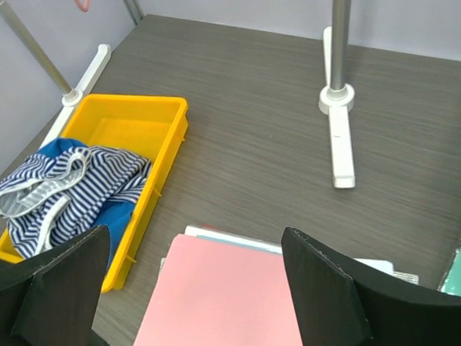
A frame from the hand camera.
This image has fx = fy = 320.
Operator: How much approach distance remains between the fingertips and the pink clipboard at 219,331?
Robot: Around 5.4 centimetres.
Operator: In a straight line, how far is the blue garment at 70,188 from the fingertips?
Robot: Around 41.0 centimetres.
Operator: Where does the pink clipboard sit, left or right, with respect to the gripper?
Robot: Right.
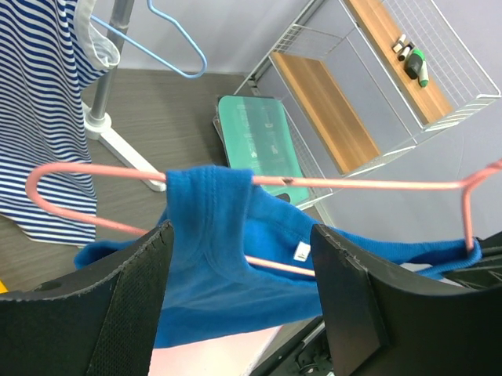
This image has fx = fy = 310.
Operator: How much approach distance remains between the fingertips and the blue garment at 225,219?
Robot: Around 0.9 centimetres.
Operator: Where does the blue garment at 225,219 sit, left or right, with respect to the gripper?
Robot: Left.
